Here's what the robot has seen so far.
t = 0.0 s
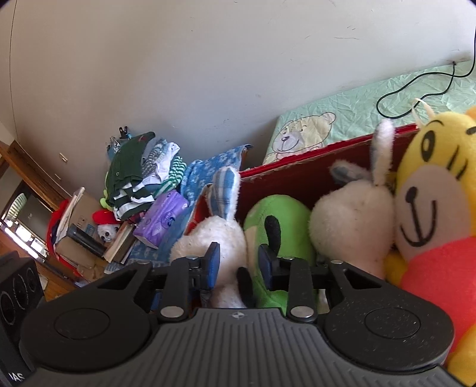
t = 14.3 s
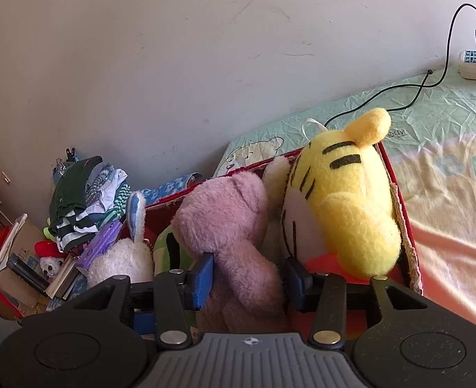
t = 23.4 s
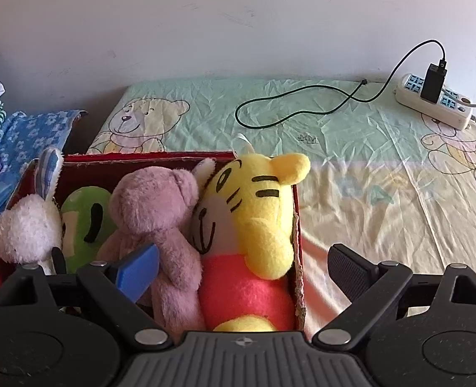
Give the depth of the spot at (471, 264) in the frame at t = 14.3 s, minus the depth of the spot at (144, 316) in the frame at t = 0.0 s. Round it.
4 inches
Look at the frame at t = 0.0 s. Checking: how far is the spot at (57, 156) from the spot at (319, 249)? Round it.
about 73 inches
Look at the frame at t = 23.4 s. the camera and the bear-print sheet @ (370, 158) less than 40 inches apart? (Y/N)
Y
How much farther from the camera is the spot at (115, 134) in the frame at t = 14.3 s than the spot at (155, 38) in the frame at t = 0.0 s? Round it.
11 inches
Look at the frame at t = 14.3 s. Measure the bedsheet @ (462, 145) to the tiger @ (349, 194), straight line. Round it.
about 12 inches
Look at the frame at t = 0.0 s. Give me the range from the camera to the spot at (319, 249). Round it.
about 6 inches
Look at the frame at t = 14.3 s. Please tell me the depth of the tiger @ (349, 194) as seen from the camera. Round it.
about 4 inches
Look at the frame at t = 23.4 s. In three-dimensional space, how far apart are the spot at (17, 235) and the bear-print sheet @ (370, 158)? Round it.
about 19 inches
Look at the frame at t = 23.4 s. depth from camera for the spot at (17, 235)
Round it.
about 8 inches
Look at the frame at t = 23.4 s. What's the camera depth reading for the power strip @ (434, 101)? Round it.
about 19 inches
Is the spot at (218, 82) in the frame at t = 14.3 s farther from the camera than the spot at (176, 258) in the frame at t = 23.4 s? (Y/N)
Y
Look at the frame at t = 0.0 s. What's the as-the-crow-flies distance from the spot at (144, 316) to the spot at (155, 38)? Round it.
about 26 inches
